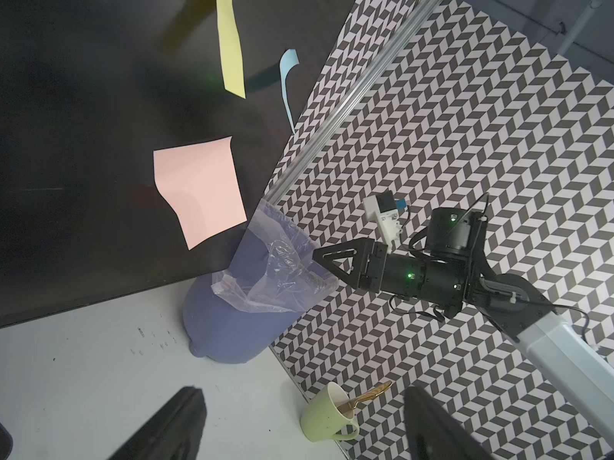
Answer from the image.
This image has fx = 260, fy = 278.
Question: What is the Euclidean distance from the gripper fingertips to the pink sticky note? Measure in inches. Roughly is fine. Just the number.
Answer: 7

